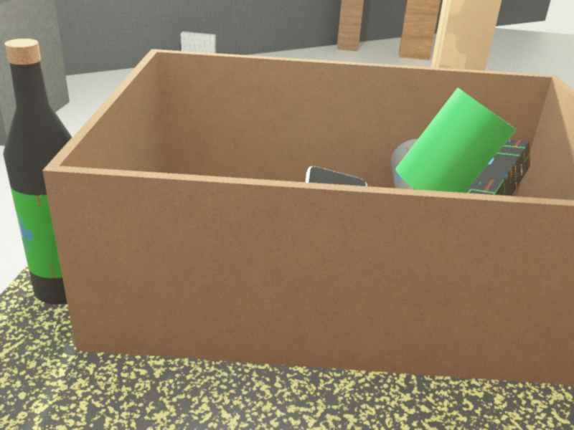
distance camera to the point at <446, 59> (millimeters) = 1890
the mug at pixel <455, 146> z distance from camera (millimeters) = 590
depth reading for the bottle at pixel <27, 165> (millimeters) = 596
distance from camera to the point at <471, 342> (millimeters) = 599
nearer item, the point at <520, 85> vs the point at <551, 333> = point at <551, 333>
